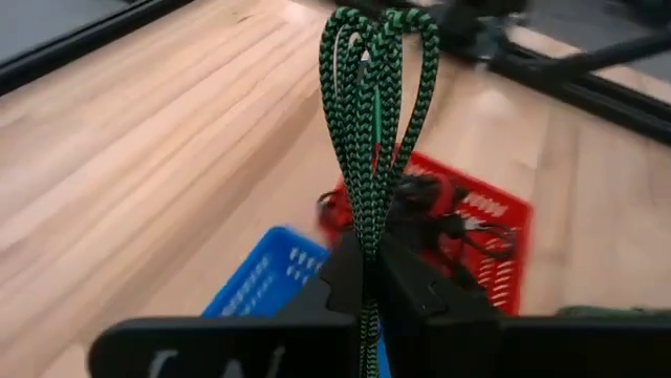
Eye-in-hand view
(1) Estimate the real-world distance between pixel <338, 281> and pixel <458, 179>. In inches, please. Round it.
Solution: Roughly 10 in.
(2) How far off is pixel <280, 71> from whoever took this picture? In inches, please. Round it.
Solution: Roughly 17 in.
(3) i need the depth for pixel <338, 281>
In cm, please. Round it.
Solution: Roughly 7 cm.
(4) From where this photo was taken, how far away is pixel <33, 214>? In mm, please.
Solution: Roughly 275 mm.
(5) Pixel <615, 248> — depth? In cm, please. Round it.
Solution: Roughly 35 cm.
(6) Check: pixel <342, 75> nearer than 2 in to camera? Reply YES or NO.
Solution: NO.
